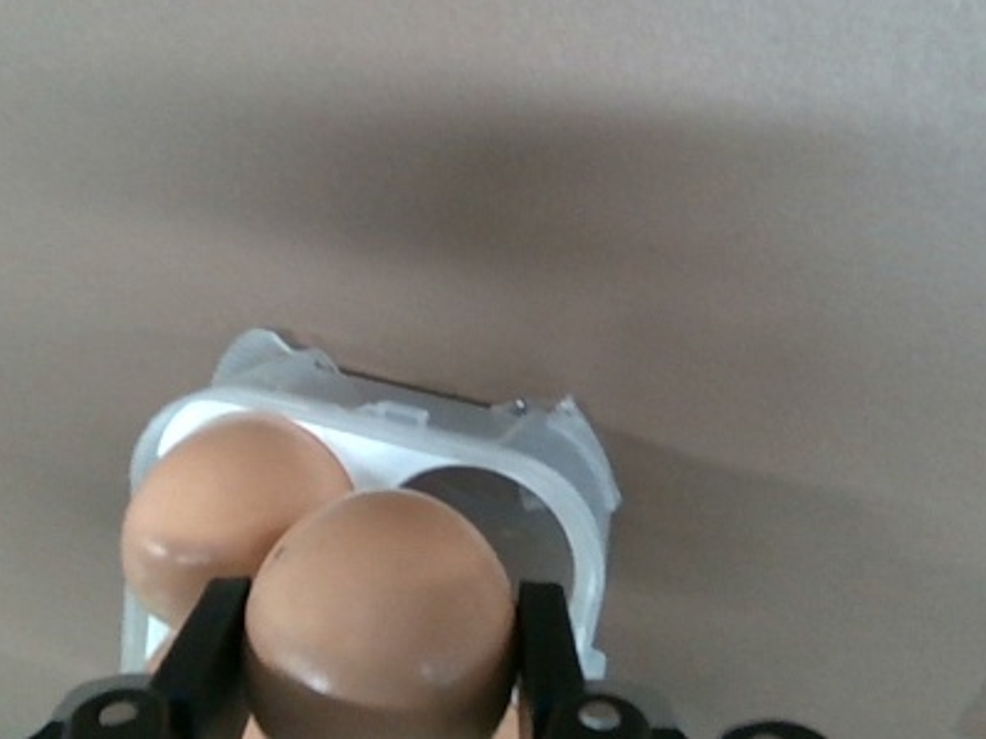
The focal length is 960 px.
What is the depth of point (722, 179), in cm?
19.7
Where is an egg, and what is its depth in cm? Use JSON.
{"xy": [379, 619], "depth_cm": 13.1}
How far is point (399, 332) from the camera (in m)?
0.221
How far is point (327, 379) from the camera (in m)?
0.222
